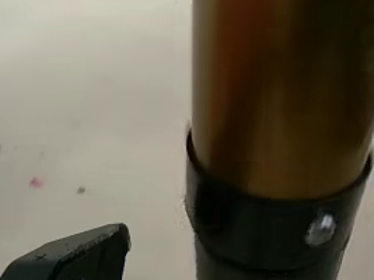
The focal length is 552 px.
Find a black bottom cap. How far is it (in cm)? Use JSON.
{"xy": [268, 276], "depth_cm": 9.0}
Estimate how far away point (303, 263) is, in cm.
8.8
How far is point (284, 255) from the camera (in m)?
0.086
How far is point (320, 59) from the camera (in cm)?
6.7
